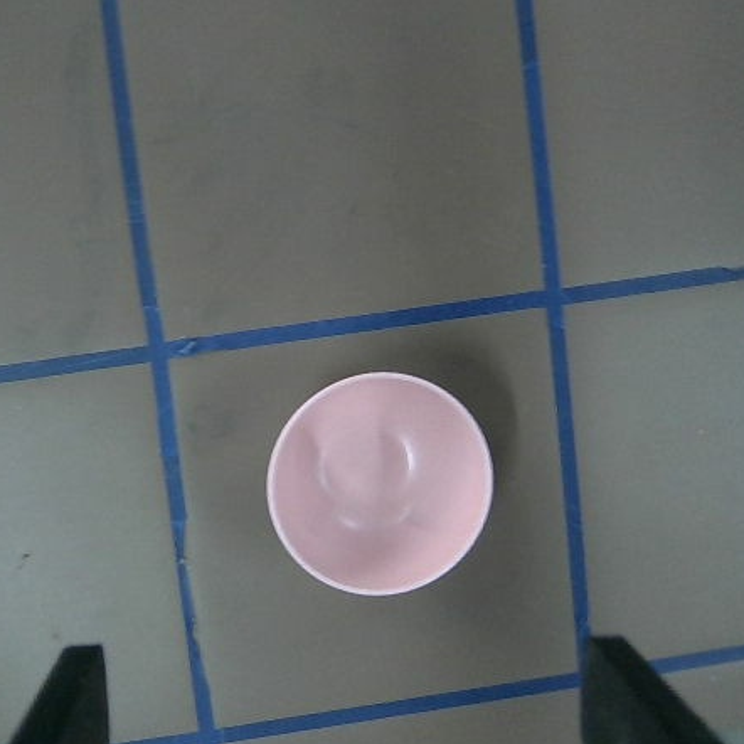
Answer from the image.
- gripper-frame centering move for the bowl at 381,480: right: 0.044 metres, then down: 0.034 metres
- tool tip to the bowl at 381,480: 0.306 metres
